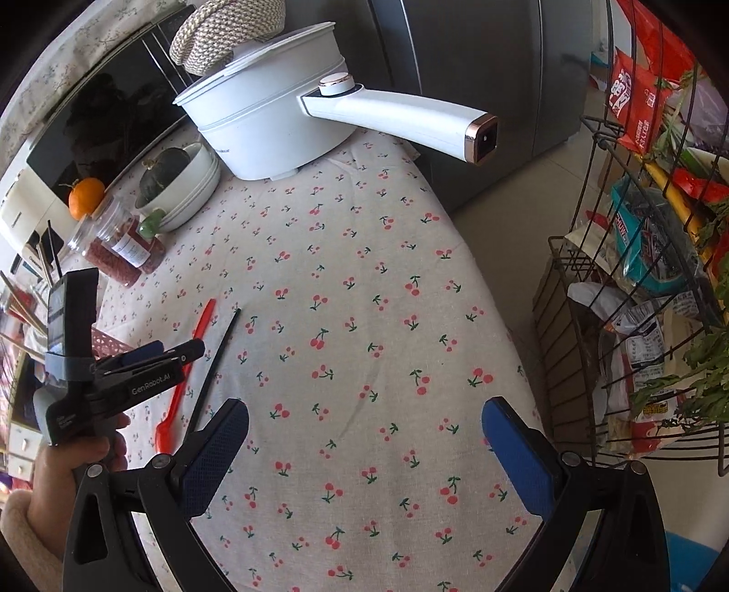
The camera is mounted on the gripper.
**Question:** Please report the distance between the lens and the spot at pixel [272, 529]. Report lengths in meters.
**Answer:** Estimated at 0.161m.

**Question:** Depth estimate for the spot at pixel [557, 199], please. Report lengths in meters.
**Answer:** Its depth is about 0.574m.

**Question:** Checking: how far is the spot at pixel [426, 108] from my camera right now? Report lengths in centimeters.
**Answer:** I'd say 15.8cm.

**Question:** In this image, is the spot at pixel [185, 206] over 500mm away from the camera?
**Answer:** No.

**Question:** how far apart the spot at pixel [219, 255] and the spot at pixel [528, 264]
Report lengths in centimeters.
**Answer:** Just about 56.9cm.

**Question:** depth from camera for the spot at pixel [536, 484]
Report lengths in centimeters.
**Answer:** Its depth is about 6.2cm.

